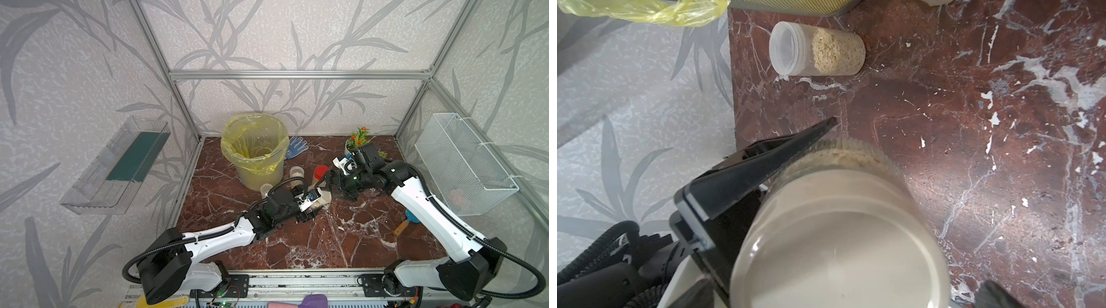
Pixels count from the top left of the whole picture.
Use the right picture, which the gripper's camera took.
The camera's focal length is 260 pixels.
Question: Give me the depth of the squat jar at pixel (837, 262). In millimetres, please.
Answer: 94 mm.

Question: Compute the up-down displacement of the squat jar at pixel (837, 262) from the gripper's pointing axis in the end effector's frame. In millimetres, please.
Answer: Up by 10 mm.

